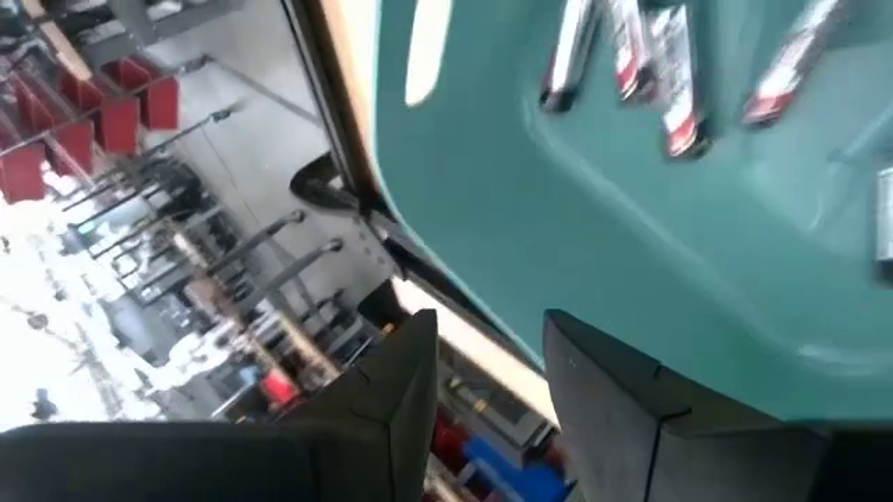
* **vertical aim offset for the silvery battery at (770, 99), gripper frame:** 2.1 inches up
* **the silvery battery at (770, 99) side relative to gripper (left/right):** right
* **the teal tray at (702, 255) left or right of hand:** right
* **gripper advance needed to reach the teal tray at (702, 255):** 3.1 inches
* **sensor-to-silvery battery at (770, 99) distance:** 5.4 inches
